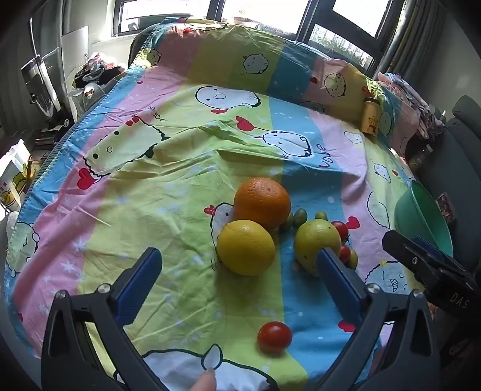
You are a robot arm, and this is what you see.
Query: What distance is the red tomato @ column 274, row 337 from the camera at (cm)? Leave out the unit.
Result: 12
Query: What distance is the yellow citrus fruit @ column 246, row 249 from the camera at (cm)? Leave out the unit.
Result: 15
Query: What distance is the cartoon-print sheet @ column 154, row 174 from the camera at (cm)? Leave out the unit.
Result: 23
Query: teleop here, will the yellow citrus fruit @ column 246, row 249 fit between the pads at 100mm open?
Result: yes
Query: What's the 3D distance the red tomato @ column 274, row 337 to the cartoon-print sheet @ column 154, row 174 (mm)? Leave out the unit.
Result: 236
